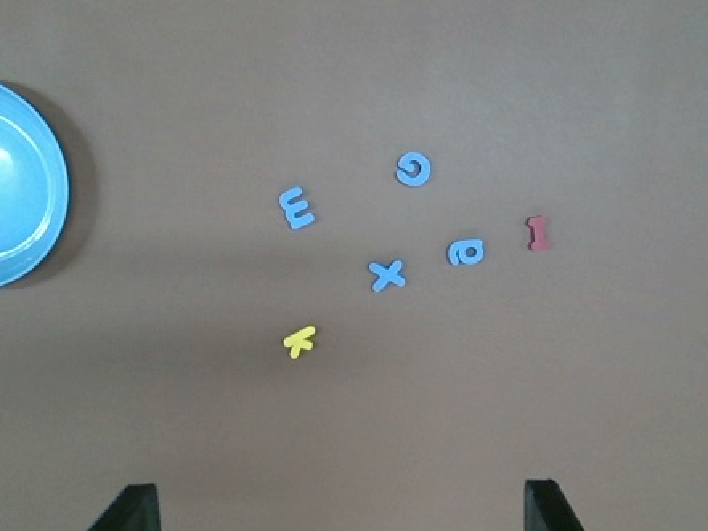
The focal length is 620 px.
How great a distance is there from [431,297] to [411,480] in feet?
0.624

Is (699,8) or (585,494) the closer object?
(699,8)

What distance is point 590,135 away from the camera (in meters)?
0.572

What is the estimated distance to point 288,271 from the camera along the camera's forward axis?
60.3cm

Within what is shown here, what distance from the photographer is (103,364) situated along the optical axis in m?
0.624

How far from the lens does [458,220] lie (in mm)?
589

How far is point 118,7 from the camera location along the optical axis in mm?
575

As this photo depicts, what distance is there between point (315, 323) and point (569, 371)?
25.5cm

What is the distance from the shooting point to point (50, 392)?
2.070 feet

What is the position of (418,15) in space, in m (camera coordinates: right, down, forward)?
(0.059, -0.229, 0.564)

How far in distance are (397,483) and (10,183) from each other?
47.6cm

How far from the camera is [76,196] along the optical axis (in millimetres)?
601

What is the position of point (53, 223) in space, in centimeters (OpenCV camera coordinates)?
(-27.9, -3.9, 58.9)

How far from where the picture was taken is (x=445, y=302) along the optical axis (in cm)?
60.1

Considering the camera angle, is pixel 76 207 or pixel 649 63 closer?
pixel 649 63

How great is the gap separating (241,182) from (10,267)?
23.1cm

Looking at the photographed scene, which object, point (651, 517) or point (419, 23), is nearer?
point (419, 23)

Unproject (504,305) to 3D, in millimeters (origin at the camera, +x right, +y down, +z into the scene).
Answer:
(147, 39, 599)

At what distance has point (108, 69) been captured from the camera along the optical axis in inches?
22.95

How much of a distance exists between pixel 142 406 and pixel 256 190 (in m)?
0.246

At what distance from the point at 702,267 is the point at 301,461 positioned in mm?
440
